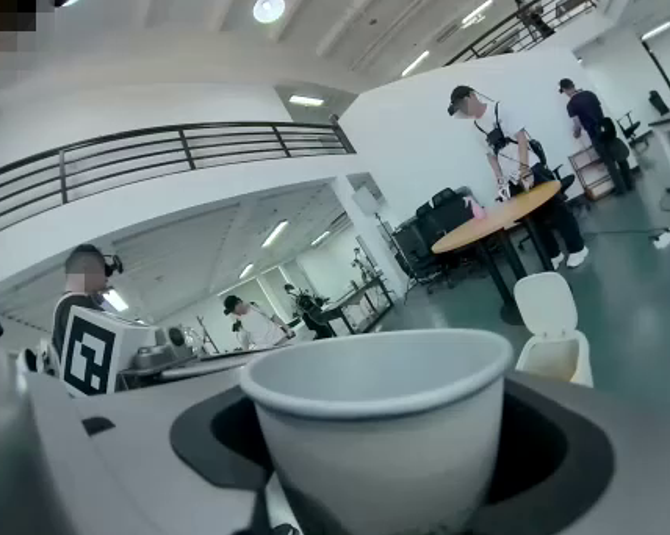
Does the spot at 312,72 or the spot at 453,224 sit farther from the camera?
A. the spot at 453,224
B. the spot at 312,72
B.
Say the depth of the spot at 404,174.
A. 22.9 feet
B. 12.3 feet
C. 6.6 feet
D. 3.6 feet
B.
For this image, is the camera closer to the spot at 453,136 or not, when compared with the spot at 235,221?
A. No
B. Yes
B.
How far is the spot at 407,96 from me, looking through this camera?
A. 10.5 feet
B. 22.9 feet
A.
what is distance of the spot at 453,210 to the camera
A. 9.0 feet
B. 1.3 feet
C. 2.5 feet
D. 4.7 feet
A.
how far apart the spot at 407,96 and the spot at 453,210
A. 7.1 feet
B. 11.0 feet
A.
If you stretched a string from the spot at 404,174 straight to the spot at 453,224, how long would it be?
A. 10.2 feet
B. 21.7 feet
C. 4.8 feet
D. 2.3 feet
C.
